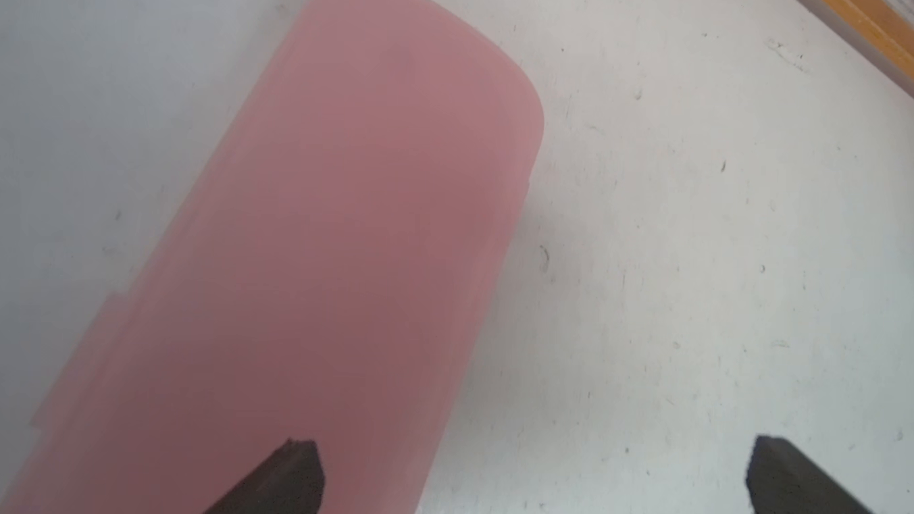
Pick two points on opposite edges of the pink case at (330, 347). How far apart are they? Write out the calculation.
True size: about 8.4 cm
Opposite edges: (150, 261), (452, 405)
Size in the image = sqrt((452 - 150)^2 + (405 - 261)^2) = 335 px
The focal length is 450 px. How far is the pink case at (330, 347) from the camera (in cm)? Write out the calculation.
Depth = focal length * true size / size in the image = 450 * 8.4 / 335 = 11.3 cm
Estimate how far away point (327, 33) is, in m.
0.14
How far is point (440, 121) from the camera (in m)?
0.14
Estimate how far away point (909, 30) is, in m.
0.25
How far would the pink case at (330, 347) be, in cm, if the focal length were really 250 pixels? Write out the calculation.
Depth = focal length * true size / size in the image = 250 * 8.4 / 335 = 6.3 cm
